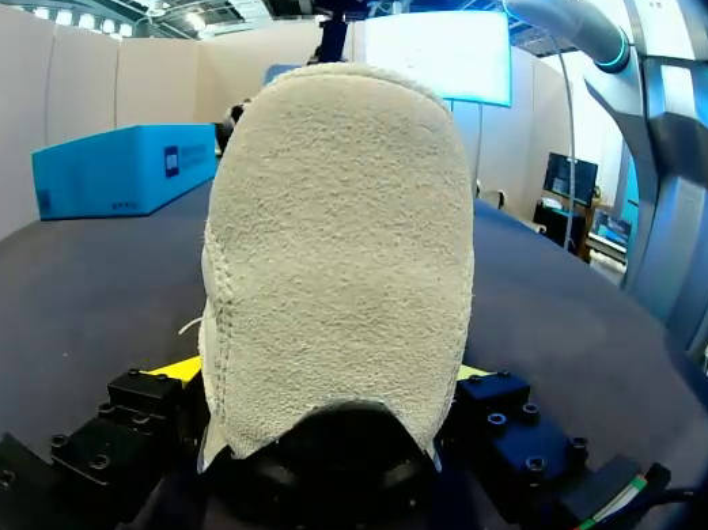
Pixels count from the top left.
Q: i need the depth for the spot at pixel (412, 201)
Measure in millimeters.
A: 64 millimeters
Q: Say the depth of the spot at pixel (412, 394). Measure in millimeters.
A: 66 millimeters
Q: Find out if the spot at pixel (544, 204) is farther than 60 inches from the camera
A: Yes
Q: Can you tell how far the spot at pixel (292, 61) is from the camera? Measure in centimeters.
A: 192.0 centimeters
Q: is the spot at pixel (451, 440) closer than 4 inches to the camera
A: Yes
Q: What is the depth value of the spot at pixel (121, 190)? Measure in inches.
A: 12.6 inches
